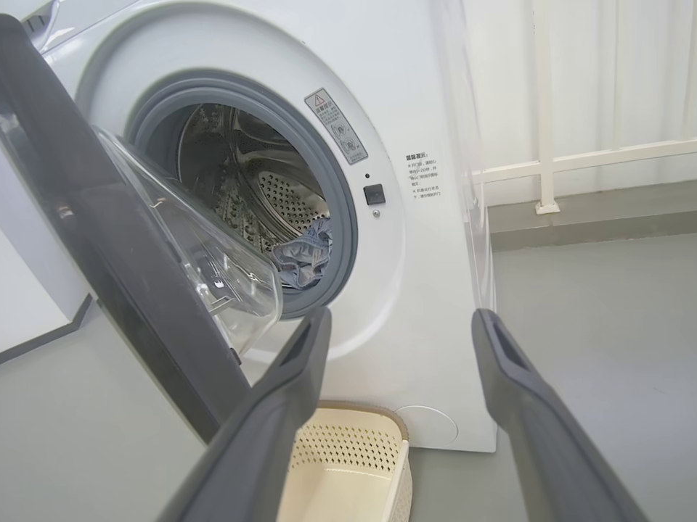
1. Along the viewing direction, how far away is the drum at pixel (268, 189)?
0.906 m.
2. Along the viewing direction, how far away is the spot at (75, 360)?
1.378 m.
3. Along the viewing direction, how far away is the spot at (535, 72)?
1.070 m.
